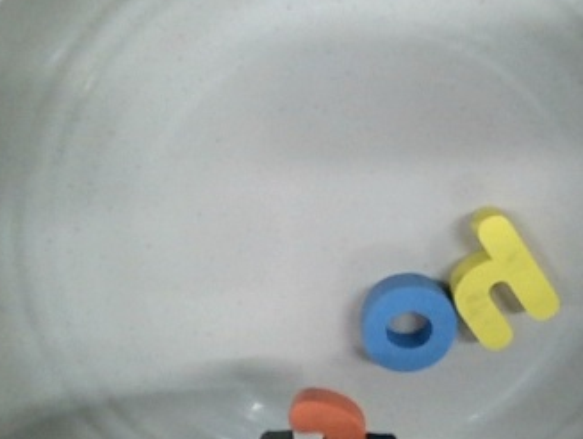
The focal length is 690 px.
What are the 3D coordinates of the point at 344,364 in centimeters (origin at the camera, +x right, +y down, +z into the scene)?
(1.5, 3.9, 18.6)

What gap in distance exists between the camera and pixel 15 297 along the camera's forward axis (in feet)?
0.562

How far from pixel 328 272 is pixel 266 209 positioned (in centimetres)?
2.3

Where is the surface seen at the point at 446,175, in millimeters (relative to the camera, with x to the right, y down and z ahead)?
(39, -11, 168)

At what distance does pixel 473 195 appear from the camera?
0.556 ft

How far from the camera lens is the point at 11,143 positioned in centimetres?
15.8

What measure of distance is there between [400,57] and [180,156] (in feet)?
0.186

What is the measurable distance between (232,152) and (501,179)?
0.066m

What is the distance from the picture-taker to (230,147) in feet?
0.550

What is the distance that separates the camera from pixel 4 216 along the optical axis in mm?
164

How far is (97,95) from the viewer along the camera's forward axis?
6.35 inches

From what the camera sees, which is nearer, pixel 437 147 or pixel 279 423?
pixel 437 147

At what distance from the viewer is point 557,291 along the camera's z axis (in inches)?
6.98

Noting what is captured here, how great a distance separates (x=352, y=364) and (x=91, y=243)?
0.074 metres

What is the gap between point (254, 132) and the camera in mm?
166

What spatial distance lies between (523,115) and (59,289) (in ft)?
0.396

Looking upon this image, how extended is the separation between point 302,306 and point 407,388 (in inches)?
1.52

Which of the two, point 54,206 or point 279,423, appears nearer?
point 54,206

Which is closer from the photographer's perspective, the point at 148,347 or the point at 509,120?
the point at 509,120

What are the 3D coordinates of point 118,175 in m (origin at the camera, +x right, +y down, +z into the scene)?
(-0.040, -0.010, 0.169)

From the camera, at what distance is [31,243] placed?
0.557ft
